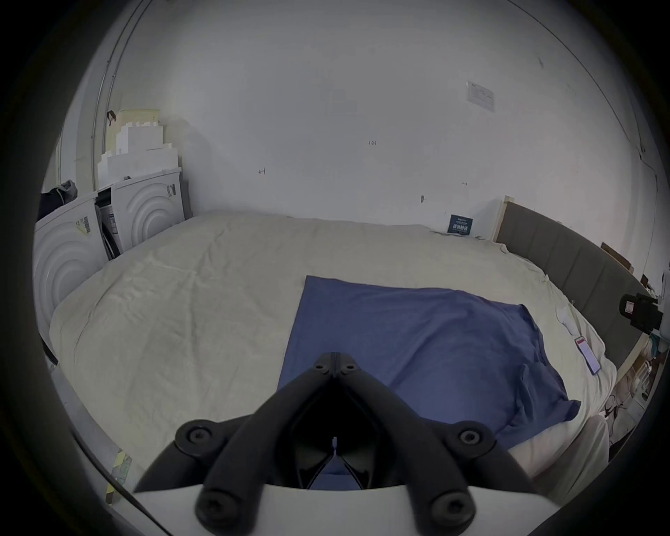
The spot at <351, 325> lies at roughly 39.4cm from the camera.
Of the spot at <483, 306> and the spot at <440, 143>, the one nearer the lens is the spot at <483, 306>.
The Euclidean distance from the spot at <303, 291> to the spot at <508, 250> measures 119.5cm.
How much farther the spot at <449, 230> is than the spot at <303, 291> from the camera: 66.2cm.
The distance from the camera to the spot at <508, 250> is 88.5cm.
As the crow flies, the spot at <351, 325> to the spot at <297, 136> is 106.0cm.
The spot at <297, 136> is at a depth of 94.8cm.
